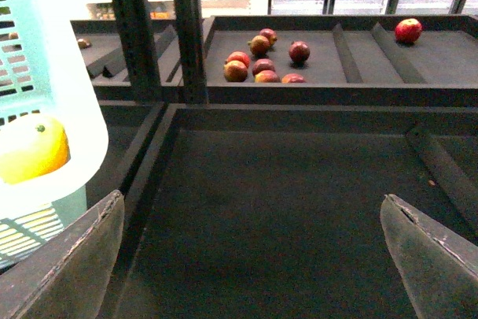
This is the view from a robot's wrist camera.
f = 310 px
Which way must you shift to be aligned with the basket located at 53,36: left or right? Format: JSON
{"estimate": "left"}
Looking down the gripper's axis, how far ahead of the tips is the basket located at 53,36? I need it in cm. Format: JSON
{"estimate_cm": 18.8}
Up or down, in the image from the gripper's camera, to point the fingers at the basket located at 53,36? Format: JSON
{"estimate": "up"}
